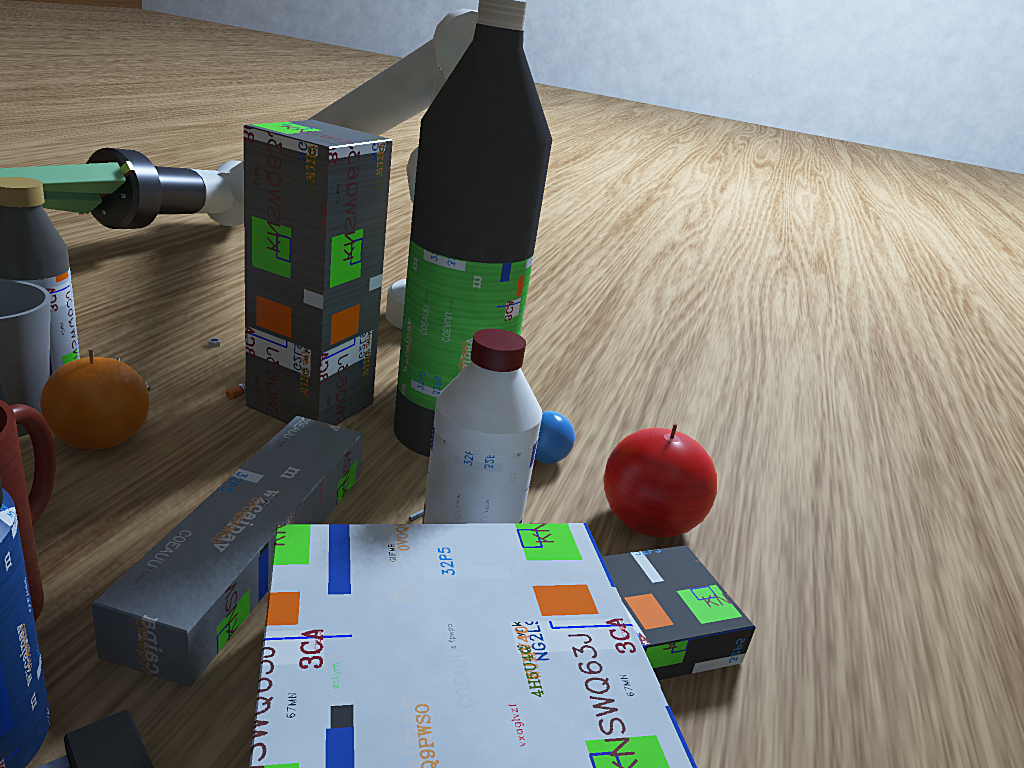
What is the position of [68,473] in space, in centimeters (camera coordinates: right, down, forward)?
(-28.5, 5.8, 49.3)

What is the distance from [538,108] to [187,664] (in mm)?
374

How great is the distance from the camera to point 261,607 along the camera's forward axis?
1.361 ft

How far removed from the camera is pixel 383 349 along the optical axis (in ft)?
2.391

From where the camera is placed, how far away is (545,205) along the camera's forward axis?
136.1 centimetres

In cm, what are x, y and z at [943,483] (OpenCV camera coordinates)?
(36.8, 8.5, 65.3)

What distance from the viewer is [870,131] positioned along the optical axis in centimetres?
319.2

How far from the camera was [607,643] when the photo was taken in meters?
0.338

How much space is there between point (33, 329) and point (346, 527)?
10.73 inches

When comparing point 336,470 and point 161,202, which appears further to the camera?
point 161,202

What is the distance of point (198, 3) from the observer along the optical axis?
12.936 ft

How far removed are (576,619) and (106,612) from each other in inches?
8.53

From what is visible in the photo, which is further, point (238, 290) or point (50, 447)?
point (238, 290)

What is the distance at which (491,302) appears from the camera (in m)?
0.520

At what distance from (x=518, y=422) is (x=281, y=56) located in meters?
2.961

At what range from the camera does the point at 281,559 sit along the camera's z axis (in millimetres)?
356

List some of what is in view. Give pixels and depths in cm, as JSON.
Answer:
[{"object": "box", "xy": [679, 611], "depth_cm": 41.8}, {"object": "bottle", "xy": [471, 214], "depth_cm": 49.0}]

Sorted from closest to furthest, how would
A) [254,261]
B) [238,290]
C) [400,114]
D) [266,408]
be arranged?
[254,261] → [266,408] → [400,114] → [238,290]
